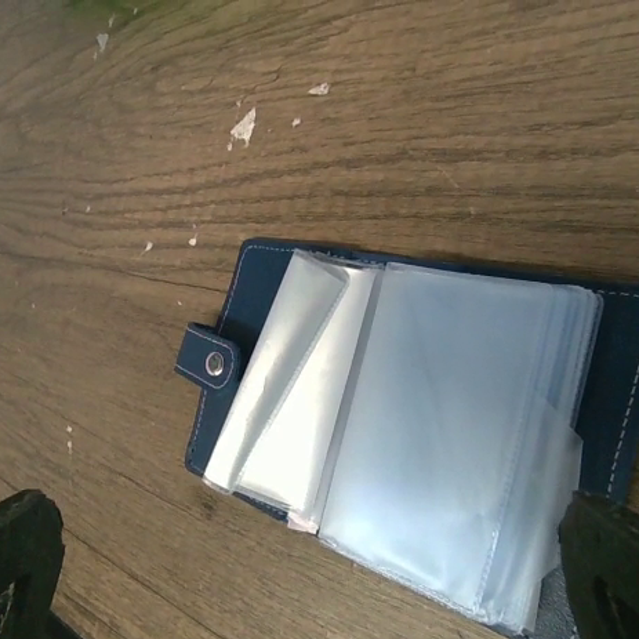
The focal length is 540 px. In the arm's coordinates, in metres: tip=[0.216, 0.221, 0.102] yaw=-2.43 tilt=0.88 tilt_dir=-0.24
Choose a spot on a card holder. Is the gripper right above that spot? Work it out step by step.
Card holder: at (618, 380)
Where the gripper would land: (459, 502)
Error right in the picture ≈ 0.043 m
Error up in the picture ≈ 0.033 m
Picture right, in the arm's axes = (cos(yaw), sin(yaw)) = (cos(-2.43), sin(-2.43)) = (-0.757, -0.653)
Picture up, in the arm's axes = (-sin(yaw), cos(yaw)) = (0.653, -0.757)
Move = error right * picture right + error up * picture up = 0.043 * (-0.757, -0.653) + 0.033 * (0.653, -0.757) = (-0.011, -0.053) m
Goal = tip + move = (0.216, 0.221) + (-0.011, -0.053) = (0.205, 0.168) m
Length of the move = sqrt((-0.011)^2 + (-0.053)^2) = 0.054 m
Lined up (within 0.02 m)? 0.054 >= 0.02, so no
